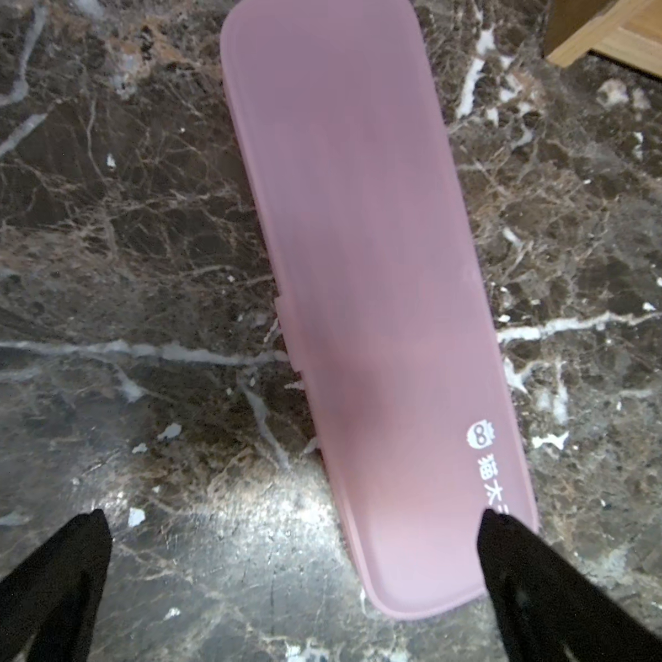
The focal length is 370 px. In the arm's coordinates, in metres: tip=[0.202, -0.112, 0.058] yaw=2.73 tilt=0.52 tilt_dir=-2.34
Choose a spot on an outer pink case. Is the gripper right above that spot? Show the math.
Outer pink case: at (330, 88)
Going straight down, the gripper lands at: (276, 464)
Offset right in the image ≈ 0.018 m
Offset up in the image ≈ 0.130 m
Image right, in the arm's axes = (cos(yaw), sin(yaw)) = (cos(2.73), sin(2.73)) = (-0.916, 0.400)
Image up, in the arm's axes = (-sin(yaw), cos(yaw)) = (-0.400, -0.916)
Move = offset right · image right + offset up · image up = 0.018 · (-0.916, 0.400) + 0.130 · (-0.400, -0.916) = (-0.068, -0.112) m
Target = tip + move = (0.202, -0.112) + (-0.068, -0.112) = (0.134, -0.224) m
Length of the move = √((-0.068)² + (-0.112)²) = 0.131 m
Lined up (within 0.02 m)? 0.131 ≥ 0.02, so no
